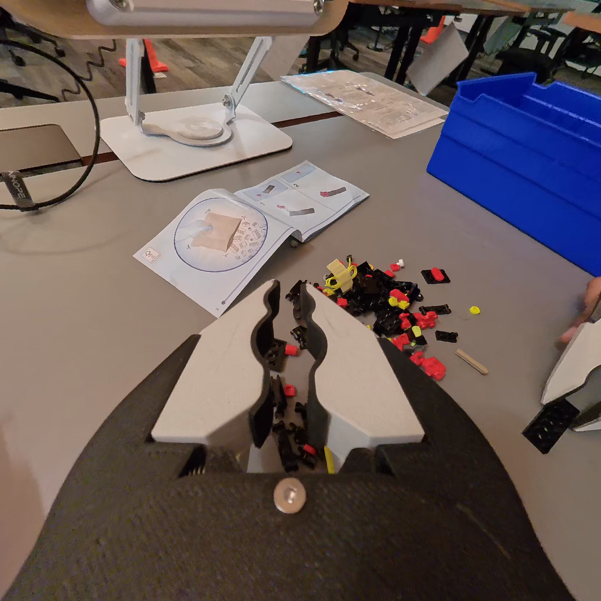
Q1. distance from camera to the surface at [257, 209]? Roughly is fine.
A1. About 0.26 m

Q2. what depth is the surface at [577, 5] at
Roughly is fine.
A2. About 4.45 m

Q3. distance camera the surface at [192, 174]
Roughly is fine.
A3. About 0.32 m

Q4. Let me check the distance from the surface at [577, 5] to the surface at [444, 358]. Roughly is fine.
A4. About 7.49 m

